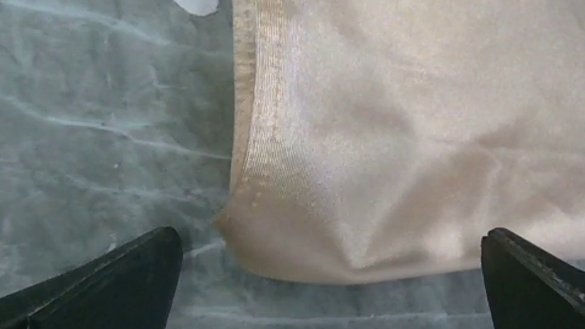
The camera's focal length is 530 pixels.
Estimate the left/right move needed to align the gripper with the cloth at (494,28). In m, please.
Right: 0.058 m
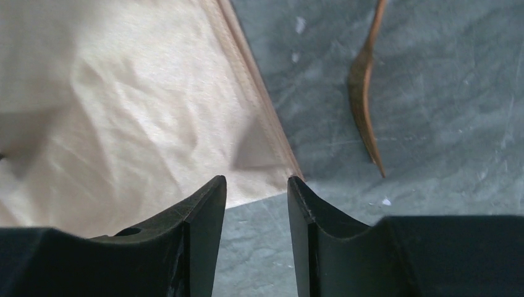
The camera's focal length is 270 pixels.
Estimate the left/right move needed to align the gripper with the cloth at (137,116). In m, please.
Left: 0.075 m
